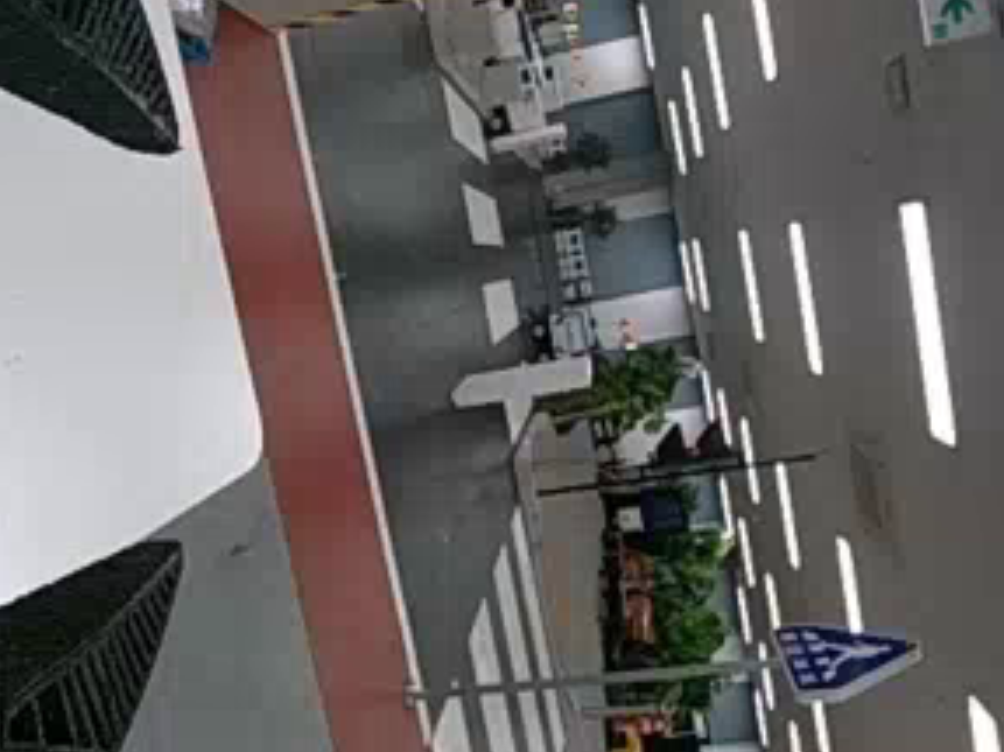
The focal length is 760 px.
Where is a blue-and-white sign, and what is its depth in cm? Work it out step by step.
Location: (841, 662)
Edge pixels: (785, 664), (914, 664)
Span in pixels = 914 − 785 = 129 px
Actual span ≈ 45.1 cm
Depth = focal length × actual span ÷ span in pixels = 760 × 45.1 ÷ 129 = 265.7 cm
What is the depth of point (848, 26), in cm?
426.0
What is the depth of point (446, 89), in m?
6.814
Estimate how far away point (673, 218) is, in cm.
1047.4
